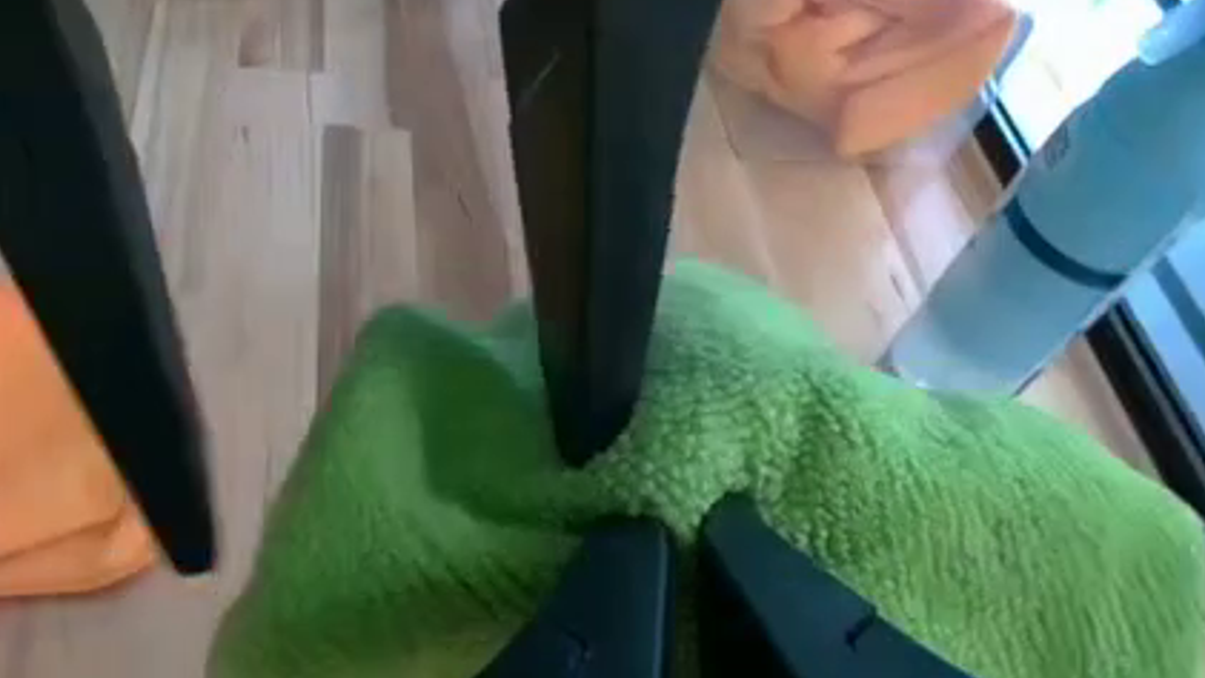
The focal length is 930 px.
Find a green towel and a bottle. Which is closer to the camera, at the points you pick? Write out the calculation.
Green towel: pixel (1014, 544), depth ≈ 11.6 cm
Bottle: pixel (1134, 173), depth ≈ 31.0 cm
Depths: 11.6 < 31.0
Answer: green towel
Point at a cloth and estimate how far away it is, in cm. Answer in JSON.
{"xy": [865, 47], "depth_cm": 48.7}
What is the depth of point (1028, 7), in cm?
47.9
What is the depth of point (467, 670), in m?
0.107
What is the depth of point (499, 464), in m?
0.112
